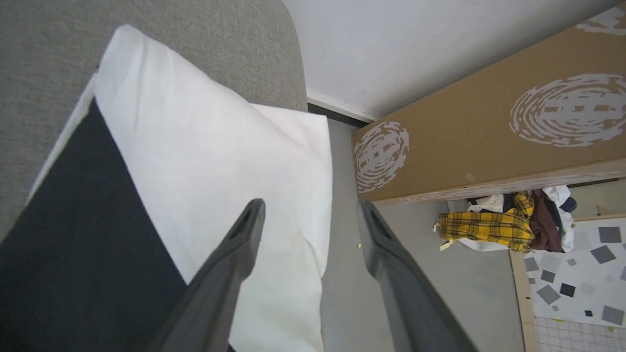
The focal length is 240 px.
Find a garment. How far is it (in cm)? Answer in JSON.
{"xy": [546, 241], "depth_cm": 86.3}
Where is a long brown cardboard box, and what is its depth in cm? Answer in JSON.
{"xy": [518, 130], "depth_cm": 46.2}
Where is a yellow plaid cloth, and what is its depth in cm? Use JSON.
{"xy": [499, 228], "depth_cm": 86.5}
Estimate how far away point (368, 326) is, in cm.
68.9
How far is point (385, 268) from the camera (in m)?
0.078
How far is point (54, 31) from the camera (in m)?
0.137
